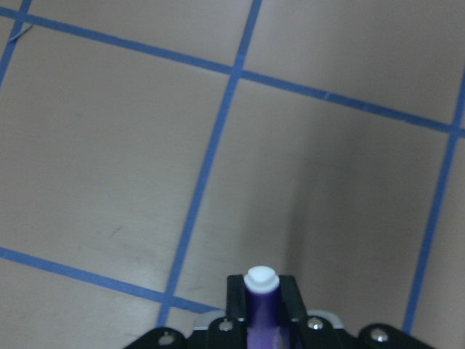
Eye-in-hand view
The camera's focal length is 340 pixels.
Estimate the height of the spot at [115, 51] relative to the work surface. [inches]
roughly 0 inches
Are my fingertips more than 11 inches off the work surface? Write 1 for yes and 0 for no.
0
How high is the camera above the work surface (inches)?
roughly 14 inches
